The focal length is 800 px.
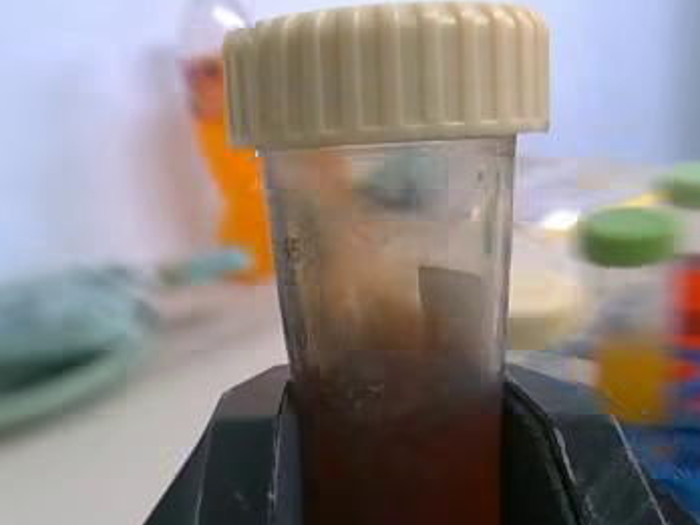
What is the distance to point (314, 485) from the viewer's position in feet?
0.279

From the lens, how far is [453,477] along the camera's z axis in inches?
3.19

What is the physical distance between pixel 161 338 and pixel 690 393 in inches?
14.31

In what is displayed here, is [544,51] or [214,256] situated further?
[214,256]

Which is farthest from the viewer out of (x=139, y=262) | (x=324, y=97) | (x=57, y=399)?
(x=139, y=262)

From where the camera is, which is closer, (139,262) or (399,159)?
(399,159)

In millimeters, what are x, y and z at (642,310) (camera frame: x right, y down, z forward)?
(104, 17, 284)

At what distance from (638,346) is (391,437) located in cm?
23.3

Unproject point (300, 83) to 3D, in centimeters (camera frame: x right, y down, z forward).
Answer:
(-0.4, -1.6, 7.2)

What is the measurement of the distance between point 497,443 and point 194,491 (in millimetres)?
34

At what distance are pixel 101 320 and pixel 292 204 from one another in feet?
1.411

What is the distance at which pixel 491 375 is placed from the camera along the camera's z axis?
0.270 ft

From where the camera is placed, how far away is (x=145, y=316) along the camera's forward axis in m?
0.512

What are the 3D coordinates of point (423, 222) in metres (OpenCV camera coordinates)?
(0.007, -0.004, 0.076)

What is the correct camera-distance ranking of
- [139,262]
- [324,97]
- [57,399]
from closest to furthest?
1. [324,97]
2. [57,399]
3. [139,262]

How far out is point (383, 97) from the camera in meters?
0.070

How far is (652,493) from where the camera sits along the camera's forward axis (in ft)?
0.222

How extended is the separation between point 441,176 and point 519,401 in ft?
0.085

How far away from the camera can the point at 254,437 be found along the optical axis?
76 millimetres

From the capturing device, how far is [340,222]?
0.077m

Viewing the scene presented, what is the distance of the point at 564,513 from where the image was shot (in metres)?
0.066

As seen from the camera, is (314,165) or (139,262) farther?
(139,262)
